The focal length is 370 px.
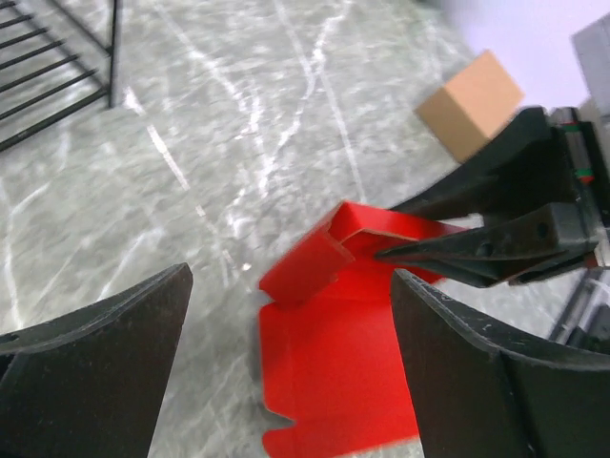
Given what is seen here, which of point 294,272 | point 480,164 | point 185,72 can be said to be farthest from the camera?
point 185,72

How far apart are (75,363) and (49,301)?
0.182 m

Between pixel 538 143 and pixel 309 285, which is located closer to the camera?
pixel 538 143

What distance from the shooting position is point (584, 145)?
16.7 cm

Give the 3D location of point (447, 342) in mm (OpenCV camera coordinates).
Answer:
(35, 27, 90)

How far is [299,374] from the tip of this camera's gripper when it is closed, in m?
0.124

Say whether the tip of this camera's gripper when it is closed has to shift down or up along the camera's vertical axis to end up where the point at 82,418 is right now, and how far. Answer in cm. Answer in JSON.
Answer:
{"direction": "down", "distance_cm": 2.2}

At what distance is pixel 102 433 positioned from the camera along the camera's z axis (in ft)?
0.284

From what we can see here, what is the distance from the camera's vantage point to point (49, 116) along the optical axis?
0.251m

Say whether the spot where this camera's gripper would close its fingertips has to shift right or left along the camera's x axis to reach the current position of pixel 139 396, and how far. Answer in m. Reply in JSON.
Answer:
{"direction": "left", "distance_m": 0.041}

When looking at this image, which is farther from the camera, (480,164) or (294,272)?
(294,272)

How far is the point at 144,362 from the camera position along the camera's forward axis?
0.108 metres

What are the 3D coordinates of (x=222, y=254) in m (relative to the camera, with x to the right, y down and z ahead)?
(-0.063, 0.018, 0.288)

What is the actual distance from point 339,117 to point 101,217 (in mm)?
265

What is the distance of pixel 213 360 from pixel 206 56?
0.900 ft

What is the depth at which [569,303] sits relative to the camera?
0.502 meters

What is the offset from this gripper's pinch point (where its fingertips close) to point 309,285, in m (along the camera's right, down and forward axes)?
(0.009, 0.017, 0.093)

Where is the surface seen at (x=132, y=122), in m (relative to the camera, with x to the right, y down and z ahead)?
(-0.135, -0.086, 0.292)

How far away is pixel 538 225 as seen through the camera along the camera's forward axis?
0.545 feet

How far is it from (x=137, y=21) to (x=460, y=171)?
307 mm

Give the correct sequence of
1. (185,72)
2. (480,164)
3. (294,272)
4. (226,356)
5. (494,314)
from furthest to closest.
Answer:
1. (494,314)
2. (185,72)
3. (226,356)
4. (294,272)
5. (480,164)

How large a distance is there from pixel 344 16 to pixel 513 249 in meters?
0.435

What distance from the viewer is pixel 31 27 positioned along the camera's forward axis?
278 millimetres

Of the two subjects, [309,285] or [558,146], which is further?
[309,285]

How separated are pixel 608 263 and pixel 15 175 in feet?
1.083

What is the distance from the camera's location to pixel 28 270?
0.224 m

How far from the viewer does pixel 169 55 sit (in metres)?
0.333
